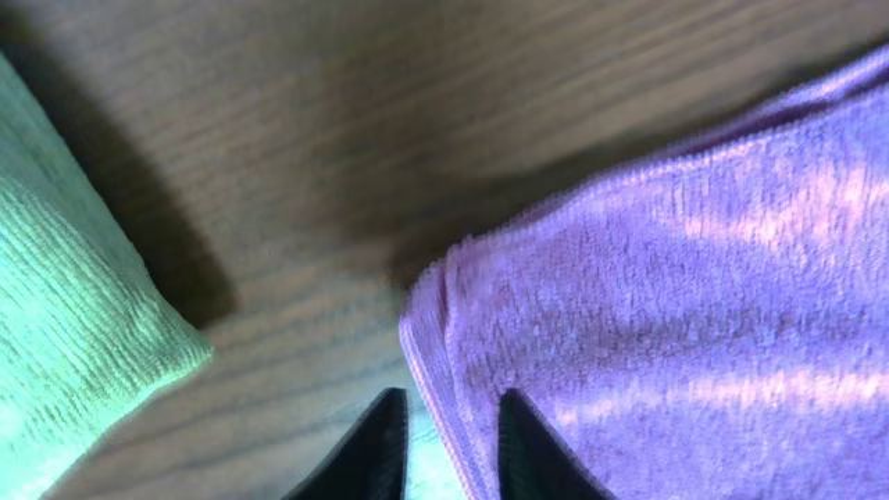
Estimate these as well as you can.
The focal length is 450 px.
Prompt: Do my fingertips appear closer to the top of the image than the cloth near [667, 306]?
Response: no

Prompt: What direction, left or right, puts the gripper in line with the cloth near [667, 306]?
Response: right

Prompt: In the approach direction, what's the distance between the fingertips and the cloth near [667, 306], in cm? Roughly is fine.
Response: 6

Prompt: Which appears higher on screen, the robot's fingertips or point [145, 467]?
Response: the robot's fingertips

